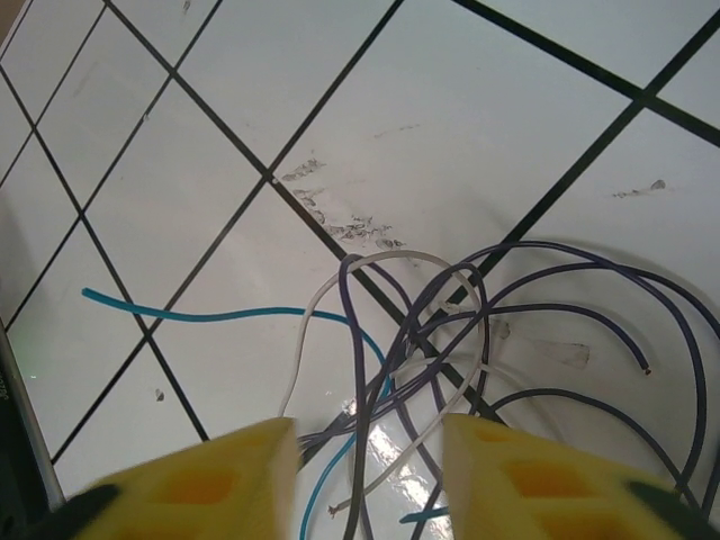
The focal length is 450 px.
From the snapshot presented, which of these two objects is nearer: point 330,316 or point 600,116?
point 600,116

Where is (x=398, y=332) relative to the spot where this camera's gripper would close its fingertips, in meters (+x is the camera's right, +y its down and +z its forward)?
(0.011, -0.015, 0.060)

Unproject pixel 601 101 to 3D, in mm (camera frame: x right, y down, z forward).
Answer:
(74, -53, 136)

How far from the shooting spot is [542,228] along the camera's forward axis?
0.454 ft

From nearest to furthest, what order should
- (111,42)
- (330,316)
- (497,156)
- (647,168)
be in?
(647,168) → (497,156) → (330,316) → (111,42)

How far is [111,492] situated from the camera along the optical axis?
0.206 feet

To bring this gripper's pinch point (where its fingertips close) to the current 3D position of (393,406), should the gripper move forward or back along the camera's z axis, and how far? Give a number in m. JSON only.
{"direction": "forward", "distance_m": 0.059}

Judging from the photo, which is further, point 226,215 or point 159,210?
point 159,210

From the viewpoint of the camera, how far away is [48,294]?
266 mm

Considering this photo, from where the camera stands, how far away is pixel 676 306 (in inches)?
4.69

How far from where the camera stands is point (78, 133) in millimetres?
277

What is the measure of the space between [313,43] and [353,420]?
0.159 meters

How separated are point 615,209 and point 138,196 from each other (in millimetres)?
223

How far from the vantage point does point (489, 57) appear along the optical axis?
155 millimetres

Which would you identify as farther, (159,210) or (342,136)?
(159,210)

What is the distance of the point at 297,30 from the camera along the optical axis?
0.658 feet

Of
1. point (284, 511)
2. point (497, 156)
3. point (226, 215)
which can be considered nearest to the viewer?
point (284, 511)

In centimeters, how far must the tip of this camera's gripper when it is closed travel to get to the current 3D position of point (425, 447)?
6.0

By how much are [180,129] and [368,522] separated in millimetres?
203

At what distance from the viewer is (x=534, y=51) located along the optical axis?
0.484ft

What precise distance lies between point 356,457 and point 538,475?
0.091 m

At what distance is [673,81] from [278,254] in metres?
0.146

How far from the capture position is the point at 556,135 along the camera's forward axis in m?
0.140

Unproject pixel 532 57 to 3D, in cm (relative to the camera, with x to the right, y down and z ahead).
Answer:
(5.8, -7.3, 14.8)

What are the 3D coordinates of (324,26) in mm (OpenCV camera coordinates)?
(-15, -109, 193)

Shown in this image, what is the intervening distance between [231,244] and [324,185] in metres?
0.053

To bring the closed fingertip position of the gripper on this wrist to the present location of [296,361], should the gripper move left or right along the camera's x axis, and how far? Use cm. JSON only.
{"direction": "left", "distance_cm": 2.7}
